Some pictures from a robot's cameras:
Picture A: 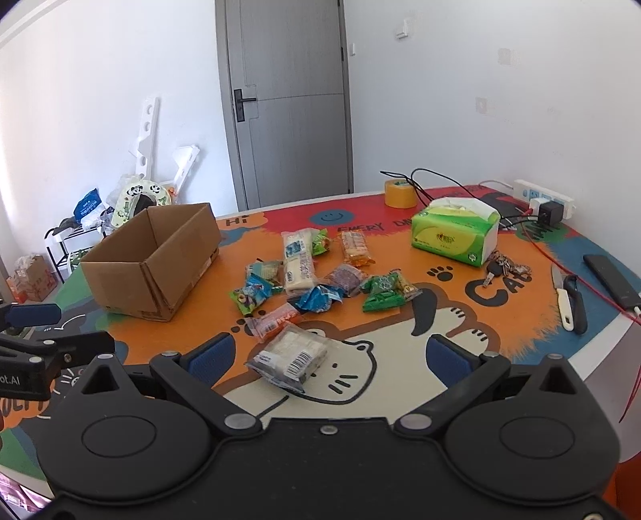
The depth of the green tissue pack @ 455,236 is 440 millimetres.
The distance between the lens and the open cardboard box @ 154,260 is 340 millimetres.
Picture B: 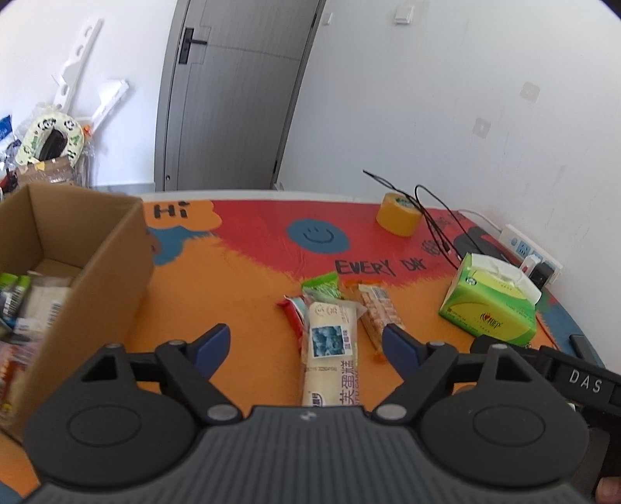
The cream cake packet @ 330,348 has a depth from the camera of 220 millimetres.
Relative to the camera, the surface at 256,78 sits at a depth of 1530 millimetres.
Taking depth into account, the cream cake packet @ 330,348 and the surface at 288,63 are 1870 millimetres apart.
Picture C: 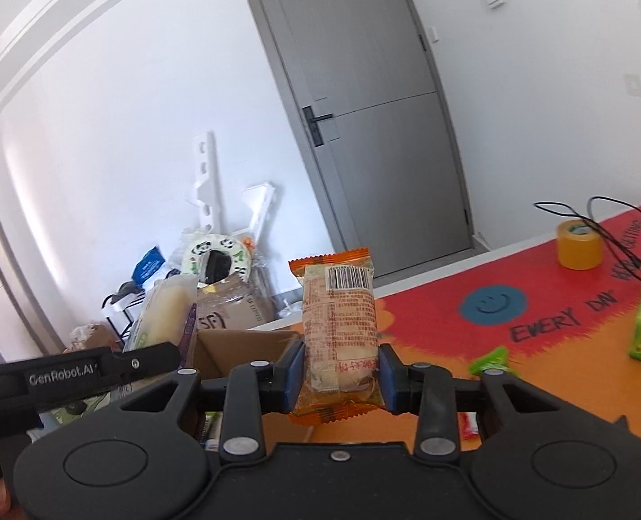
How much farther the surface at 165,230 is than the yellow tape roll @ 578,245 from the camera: 1588 millimetres.
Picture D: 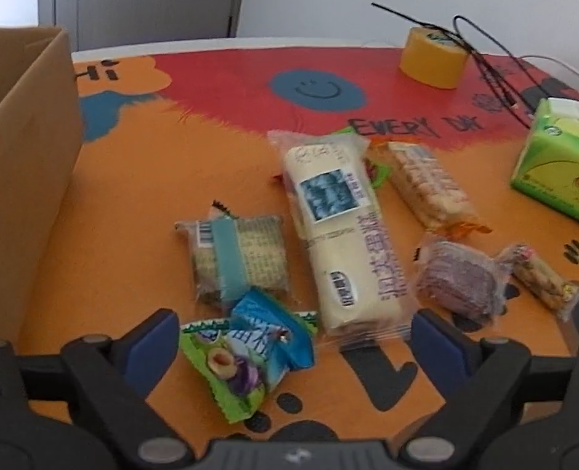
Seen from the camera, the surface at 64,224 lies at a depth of 251 millimetres.
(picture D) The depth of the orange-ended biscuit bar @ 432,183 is 304 millimetres.
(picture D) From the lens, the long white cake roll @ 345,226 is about 236 millimetres away.
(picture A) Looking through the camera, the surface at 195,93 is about 1625 millimetres away.
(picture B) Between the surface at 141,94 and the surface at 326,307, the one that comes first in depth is the surface at 326,307.
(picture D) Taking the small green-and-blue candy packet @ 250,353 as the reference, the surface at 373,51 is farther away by 372 millimetres.
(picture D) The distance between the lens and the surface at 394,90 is 472 millimetres.
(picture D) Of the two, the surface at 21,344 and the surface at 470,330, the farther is the surface at 470,330.
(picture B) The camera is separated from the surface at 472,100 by 682 millimetres.
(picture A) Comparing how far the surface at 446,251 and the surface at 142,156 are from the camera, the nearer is the surface at 446,251.
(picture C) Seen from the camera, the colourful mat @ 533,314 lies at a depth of 359 millimetres.
